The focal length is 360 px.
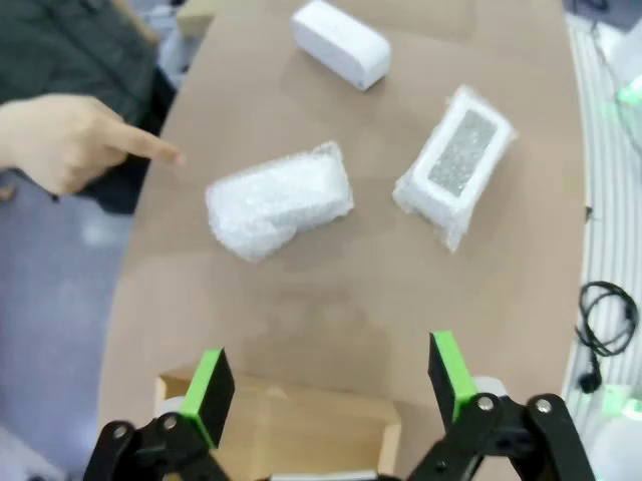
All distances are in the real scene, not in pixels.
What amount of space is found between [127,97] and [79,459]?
1.751 meters

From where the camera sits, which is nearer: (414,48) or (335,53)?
(335,53)

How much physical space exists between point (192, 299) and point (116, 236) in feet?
4.143

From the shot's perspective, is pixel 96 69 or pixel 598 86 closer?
pixel 96 69

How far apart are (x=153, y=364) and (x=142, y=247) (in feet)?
0.501

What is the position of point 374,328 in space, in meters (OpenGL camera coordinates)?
(0.057, -0.092, -0.403)

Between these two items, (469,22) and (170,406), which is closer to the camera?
(170,406)

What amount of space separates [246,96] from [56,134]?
0.971ft

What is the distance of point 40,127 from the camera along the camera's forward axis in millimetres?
207

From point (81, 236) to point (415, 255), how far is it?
63.81 inches

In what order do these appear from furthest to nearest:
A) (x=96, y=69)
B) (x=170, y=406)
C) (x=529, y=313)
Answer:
1. (x=96, y=69)
2. (x=529, y=313)
3. (x=170, y=406)

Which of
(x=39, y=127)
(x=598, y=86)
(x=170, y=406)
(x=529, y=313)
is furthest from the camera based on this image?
(x=598, y=86)

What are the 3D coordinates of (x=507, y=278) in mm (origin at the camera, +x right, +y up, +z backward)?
(219, -38, -400)

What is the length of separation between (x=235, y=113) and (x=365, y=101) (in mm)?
175

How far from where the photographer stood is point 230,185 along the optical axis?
13.96 inches

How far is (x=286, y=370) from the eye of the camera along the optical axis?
402mm

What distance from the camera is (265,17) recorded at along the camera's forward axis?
19.28 inches

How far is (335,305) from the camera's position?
0.410 metres

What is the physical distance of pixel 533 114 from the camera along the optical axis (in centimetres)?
43.2

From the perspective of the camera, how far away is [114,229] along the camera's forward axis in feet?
4.709

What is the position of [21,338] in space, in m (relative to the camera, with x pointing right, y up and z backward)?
(-1.627, -0.494, -1.425)

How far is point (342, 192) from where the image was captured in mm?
359

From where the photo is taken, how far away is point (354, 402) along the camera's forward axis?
1.154 ft
